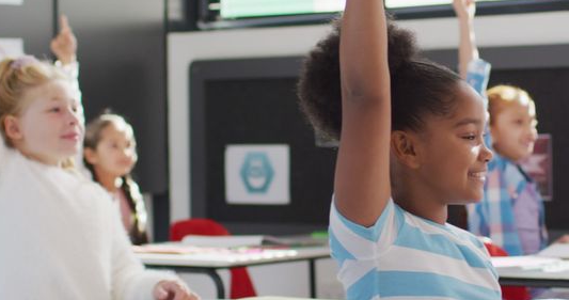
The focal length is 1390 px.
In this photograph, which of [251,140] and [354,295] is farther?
[251,140]

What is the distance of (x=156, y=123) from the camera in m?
5.33

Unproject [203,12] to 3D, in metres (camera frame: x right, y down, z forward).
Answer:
(-0.32, -0.55, 5.52)

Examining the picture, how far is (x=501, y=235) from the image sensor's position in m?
3.96

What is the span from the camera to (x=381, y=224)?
1.67m

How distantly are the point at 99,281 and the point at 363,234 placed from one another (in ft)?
4.48

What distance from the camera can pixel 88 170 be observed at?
4.47 metres

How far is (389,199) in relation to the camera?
1.68 metres

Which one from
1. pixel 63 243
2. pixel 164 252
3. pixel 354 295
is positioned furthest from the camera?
pixel 164 252

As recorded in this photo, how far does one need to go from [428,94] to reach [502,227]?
2.22m

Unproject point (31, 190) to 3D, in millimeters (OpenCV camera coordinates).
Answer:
(-525, 84, 2921)

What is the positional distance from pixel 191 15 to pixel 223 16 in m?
0.13

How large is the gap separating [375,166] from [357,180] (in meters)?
0.03

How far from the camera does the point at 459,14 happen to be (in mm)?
3824

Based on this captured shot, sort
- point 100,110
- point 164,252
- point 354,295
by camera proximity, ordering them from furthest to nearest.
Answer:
point 100,110 → point 164,252 → point 354,295

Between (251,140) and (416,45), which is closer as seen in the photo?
(416,45)

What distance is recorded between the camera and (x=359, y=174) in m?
1.62

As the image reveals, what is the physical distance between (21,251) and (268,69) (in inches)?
93.3

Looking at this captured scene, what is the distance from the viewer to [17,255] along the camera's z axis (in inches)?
113

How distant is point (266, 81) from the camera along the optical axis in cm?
517

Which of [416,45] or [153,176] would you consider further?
[153,176]

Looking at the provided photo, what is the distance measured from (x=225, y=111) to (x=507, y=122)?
153cm

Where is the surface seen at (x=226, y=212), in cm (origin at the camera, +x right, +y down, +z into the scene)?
(-22, 24, 527)
